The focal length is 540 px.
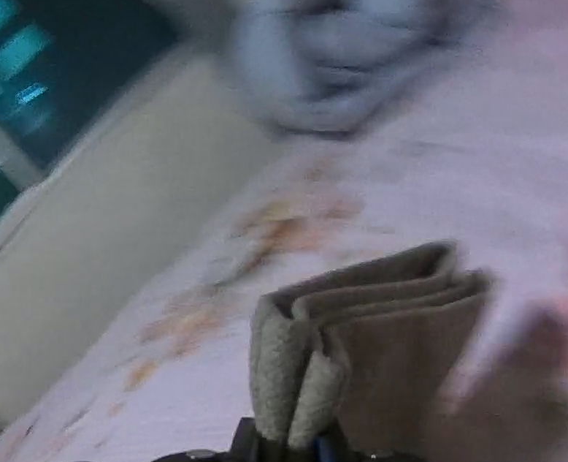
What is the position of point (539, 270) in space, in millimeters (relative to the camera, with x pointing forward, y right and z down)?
(309, 157, 21)

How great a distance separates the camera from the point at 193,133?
6.102ft

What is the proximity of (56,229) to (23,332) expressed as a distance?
399 mm

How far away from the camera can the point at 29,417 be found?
1368 mm

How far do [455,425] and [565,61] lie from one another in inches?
17.80

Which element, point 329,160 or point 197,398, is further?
point 329,160

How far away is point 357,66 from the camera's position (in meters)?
0.890

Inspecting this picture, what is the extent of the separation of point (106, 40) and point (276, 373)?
1947 mm

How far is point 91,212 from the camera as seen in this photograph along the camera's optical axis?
1822 mm

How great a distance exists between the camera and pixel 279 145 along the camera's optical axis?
6.280 ft

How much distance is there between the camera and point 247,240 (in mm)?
919

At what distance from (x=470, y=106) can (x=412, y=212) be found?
0.207 meters

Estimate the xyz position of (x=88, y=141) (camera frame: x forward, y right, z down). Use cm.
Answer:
(180.3, -67.8, -32.5)

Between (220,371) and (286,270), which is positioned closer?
(220,371)

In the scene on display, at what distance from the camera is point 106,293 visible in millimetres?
1846

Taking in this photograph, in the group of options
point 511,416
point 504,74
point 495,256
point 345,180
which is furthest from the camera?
point 345,180

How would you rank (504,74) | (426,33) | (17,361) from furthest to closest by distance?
(17,361)
(426,33)
(504,74)

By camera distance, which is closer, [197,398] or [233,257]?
[197,398]

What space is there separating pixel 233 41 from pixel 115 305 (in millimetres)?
996

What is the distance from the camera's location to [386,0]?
0.859 m

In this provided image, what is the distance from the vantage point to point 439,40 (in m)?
0.906

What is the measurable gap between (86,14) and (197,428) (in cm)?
174.1

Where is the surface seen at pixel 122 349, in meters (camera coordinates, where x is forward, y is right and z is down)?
(1.026, -0.322, 0.228)
